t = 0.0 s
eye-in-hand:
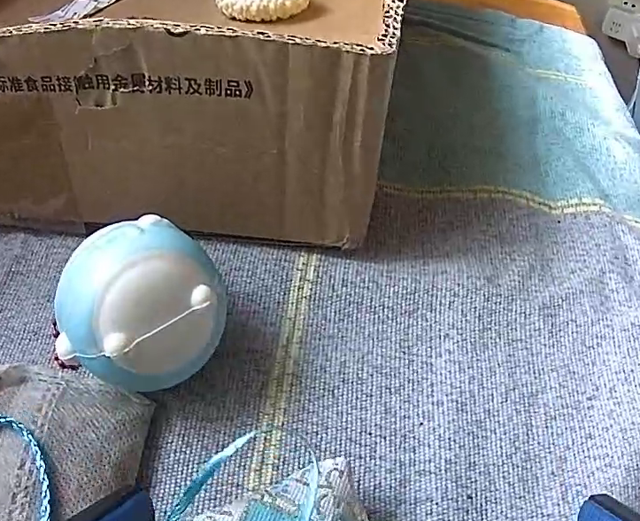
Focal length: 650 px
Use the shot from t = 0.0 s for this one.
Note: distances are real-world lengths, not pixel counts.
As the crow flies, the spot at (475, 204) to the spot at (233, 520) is 15.8 cm.
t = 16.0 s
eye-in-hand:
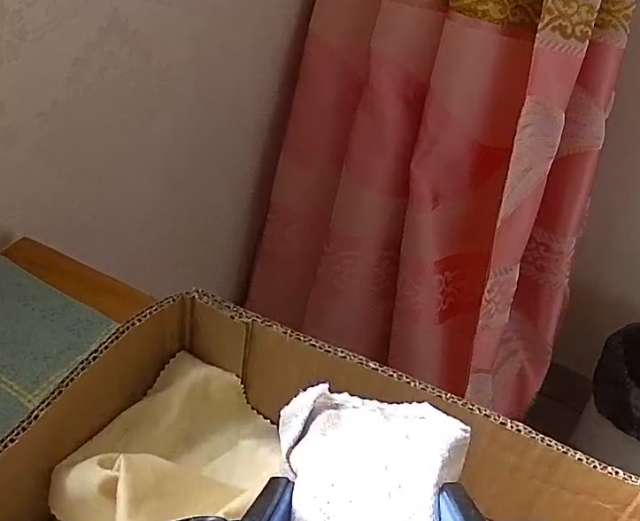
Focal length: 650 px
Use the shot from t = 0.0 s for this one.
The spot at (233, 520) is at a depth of 13.0 cm.
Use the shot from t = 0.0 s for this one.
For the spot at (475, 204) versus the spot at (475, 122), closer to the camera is the spot at (475, 204).
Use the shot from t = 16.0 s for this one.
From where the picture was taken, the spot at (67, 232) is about 50.0 cm away.
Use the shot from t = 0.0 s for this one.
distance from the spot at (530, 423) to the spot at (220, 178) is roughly 11.9 cm
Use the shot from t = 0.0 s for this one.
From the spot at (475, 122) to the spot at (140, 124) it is 16.0 cm.
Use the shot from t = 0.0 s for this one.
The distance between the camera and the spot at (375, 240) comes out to 23.0 cm.
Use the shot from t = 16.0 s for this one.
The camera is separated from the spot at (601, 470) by 25.3 cm.
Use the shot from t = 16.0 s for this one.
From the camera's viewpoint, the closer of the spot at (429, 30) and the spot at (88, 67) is the spot at (88, 67).
